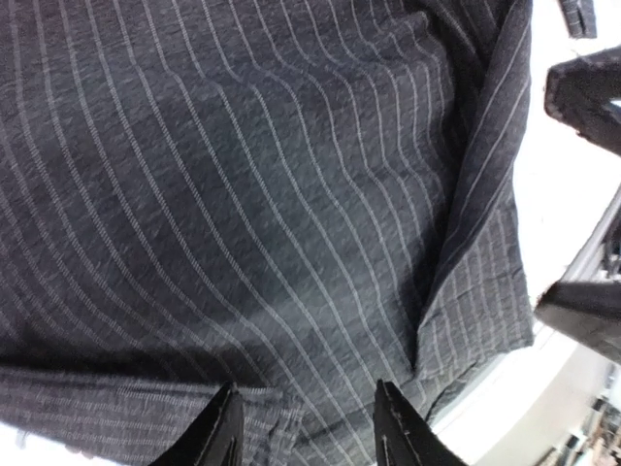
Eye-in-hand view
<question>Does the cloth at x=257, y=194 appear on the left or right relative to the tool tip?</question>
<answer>Left.</answer>
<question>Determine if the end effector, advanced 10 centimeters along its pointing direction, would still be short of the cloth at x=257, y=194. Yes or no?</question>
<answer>No.</answer>
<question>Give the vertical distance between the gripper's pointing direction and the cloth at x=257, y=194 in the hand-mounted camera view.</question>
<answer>4.2 centimeters up.</answer>
